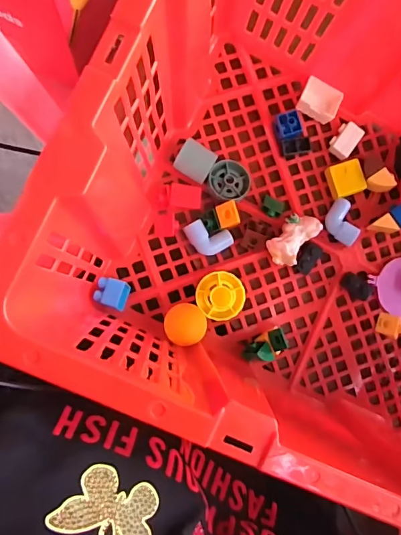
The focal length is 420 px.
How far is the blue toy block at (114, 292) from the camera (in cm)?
36.9
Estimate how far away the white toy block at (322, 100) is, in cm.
40.1
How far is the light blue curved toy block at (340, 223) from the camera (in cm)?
40.6
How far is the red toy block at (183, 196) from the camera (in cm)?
38.5
